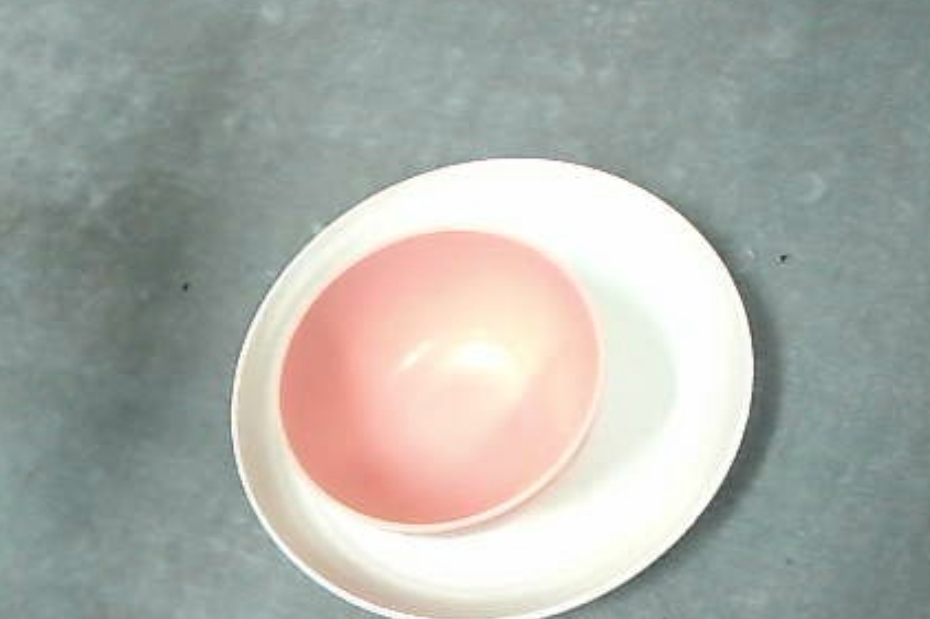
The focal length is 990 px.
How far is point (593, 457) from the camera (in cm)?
38.1
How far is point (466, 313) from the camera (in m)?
0.410
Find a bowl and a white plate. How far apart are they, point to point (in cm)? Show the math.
Bowl: pixel (441, 368), depth ≈ 41.5 cm
White plate: pixel (653, 461), depth ≈ 37.2 cm
Offset across the image ≈ 8.6 cm
Depth offset = 41.5 − 37.2 = 4.3 cm
Total distance = √(offset across the image² + depth offset²) = √(8.6² + 4.3²) = 9.6 cm
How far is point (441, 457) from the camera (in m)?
0.397
